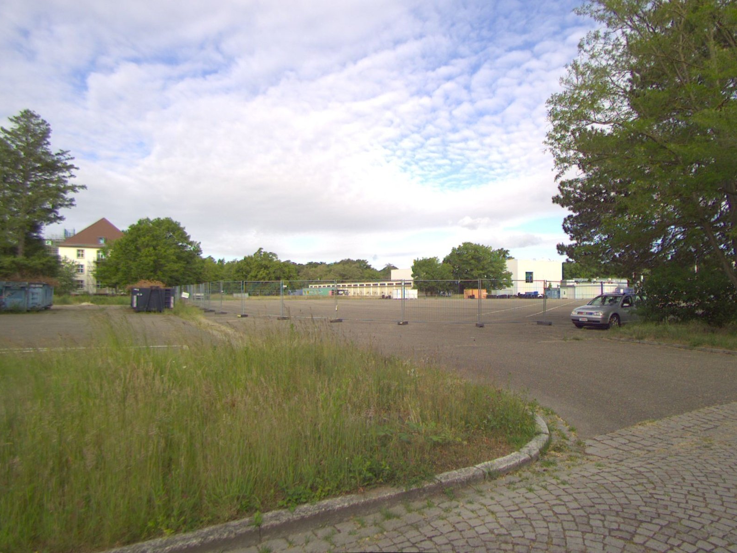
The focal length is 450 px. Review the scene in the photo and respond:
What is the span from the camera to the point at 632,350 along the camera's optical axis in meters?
11.0

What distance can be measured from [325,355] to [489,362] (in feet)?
12.8

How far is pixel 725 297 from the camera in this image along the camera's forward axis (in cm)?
1515

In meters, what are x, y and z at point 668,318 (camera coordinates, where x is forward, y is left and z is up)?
(15.62, -10.69, -1.45)

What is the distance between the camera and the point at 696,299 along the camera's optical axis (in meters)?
14.8

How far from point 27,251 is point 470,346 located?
293 feet

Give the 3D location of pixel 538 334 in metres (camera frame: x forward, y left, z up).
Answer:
(15.50, -5.93, -1.95)

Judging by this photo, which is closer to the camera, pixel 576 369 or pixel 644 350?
pixel 576 369

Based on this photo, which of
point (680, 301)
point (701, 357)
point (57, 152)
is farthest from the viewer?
point (57, 152)

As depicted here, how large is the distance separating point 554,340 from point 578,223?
43.3 feet

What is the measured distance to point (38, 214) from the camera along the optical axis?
2951 inches

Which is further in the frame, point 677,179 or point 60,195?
point 60,195

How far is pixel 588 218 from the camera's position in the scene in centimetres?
2204

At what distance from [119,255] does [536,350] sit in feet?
242

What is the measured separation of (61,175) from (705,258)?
90.5 meters

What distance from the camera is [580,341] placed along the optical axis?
44.0ft

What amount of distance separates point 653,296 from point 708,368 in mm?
8205

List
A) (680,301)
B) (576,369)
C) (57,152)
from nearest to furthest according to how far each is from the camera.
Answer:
(576,369)
(680,301)
(57,152)

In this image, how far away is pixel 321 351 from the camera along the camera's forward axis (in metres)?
8.43

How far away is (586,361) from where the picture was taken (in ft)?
30.6

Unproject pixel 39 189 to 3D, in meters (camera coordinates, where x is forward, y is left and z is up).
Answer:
(74.30, 51.66, 13.13)

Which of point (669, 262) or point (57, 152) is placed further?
point (57, 152)

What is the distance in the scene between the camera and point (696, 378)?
25.4ft
